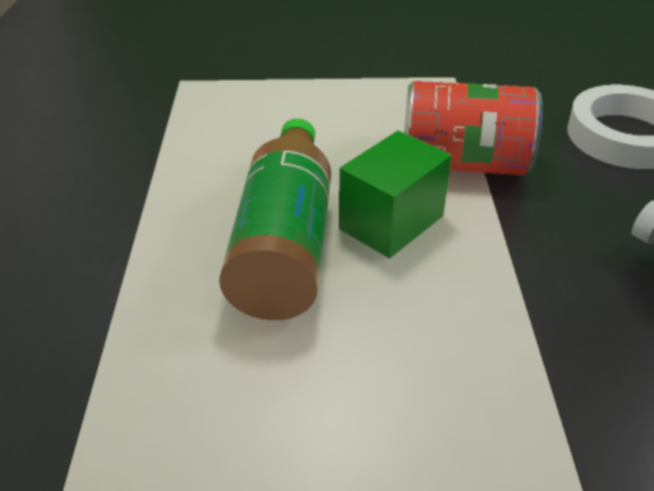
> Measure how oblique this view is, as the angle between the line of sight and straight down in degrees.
48 degrees
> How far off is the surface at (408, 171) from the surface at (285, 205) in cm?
10.0 cm
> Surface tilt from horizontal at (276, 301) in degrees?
90 degrees
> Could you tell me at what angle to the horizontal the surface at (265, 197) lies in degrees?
14 degrees
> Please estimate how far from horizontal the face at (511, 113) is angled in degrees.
36 degrees
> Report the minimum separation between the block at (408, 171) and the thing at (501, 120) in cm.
1.3 cm
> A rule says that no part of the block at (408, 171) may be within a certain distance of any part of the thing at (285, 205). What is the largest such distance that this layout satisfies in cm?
0.8 cm
